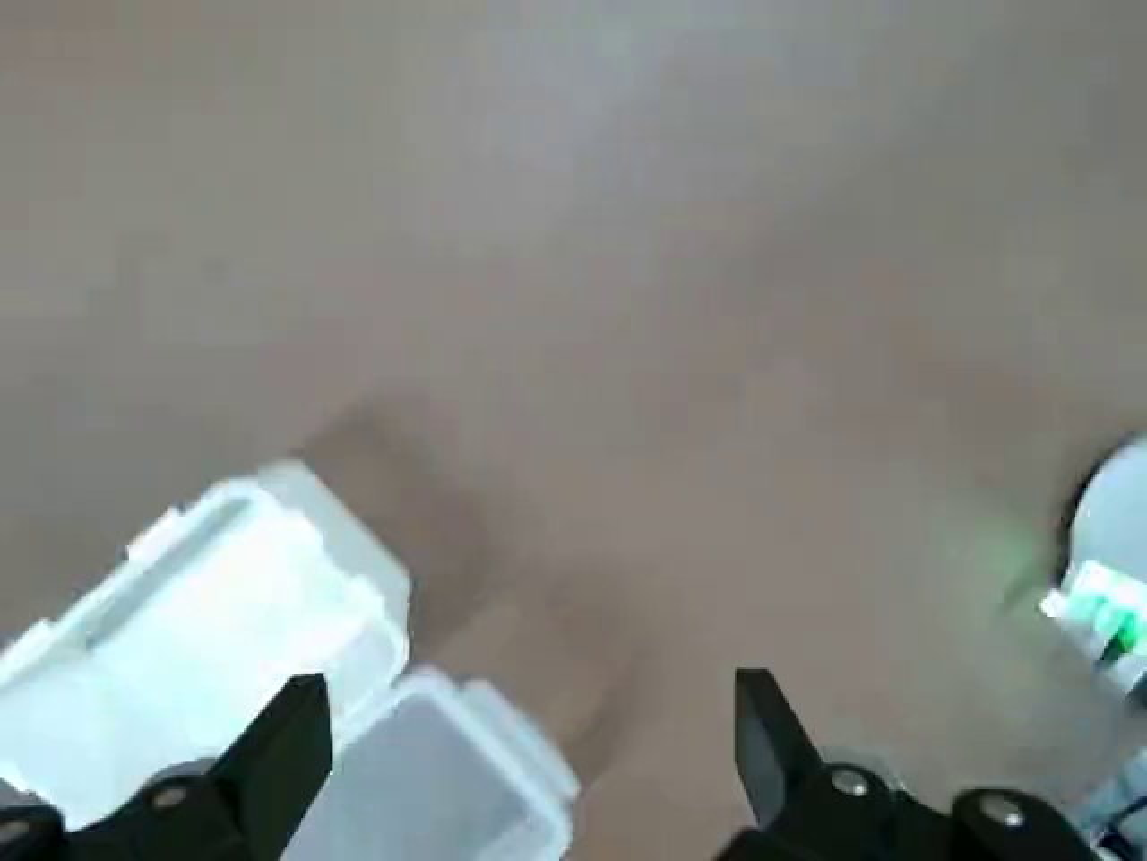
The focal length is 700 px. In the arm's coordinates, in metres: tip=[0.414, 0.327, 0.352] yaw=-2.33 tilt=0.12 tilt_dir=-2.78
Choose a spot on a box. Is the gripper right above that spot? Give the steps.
Box: pixel (189, 635)
Going straight down, the gripper lands at: (513, 430)
Offset right in the picture ≈ -0.232 m
Offset up in the picture ≈ -0.142 m
Picture right, in the arm's axes = (cos(yaw), sin(yaw)) = (cos(-2.33), sin(-2.33)) = (-0.688, -0.725)
Picture up, in the arm's axes = (-sin(yaw), cos(yaw)) = (0.725, -0.688)
Move = offset right × picture right + offset up × picture up = -0.232 × (-0.688, -0.725) + (-0.142) × (0.725, -0.688) = (0.057, 0.266) m
Goal = tip + move = (0.414, 0.327) + (0.057, 0.266) = (0.471, 0.593) m
Length of the move = √(0.057² + 0.266²) = 0.272 m
Lined up (within 0.02 m)? 0.272 ≥ 0.02, so no
